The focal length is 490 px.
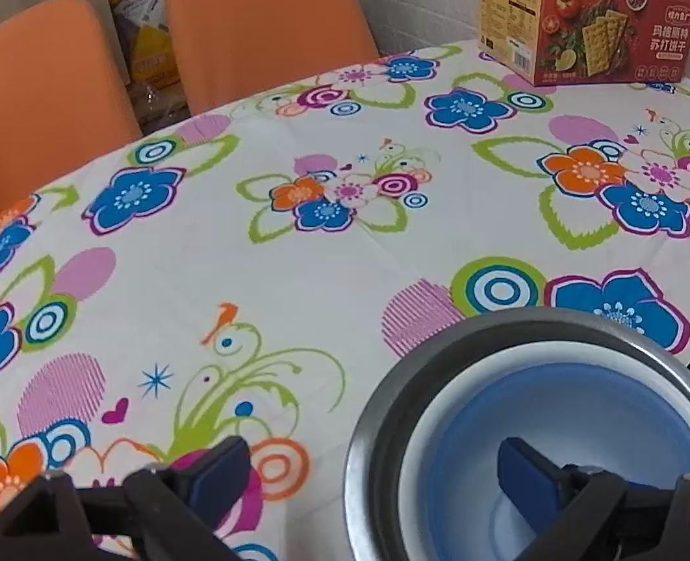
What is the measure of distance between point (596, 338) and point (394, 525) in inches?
4.20

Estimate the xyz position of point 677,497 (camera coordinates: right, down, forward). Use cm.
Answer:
(6.1, 3.9, 6.7)

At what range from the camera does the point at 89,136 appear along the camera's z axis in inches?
27.86

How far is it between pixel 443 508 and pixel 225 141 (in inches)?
13.57

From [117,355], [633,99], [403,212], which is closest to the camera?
[117,355]

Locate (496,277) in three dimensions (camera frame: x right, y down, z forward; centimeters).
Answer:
(8.3, -0.2, 25.8)

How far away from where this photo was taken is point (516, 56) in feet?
1.436

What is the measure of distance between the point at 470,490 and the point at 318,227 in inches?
7.63

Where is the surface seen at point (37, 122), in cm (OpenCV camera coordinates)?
(-52.2, -27.7, 66.7)

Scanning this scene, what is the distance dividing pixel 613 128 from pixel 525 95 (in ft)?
0.298

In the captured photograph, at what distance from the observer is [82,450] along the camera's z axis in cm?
20.8

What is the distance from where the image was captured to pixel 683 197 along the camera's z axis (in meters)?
0.297

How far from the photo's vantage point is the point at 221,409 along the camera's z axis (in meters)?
0.218

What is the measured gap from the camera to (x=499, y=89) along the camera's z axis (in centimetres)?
42.7

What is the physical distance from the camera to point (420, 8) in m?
0.902

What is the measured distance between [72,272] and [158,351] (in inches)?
4.57

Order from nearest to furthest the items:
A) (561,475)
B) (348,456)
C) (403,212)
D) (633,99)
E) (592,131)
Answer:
(561,475)
(348,456)
(403,212)
(592,131)
(633,99)

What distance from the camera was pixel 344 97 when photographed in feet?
1.425

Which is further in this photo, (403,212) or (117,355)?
(403,212)

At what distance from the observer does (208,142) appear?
15.73 inches

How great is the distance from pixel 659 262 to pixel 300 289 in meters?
0.219

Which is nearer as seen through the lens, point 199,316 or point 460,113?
point 199,316

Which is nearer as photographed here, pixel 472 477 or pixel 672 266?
pixel 472 477
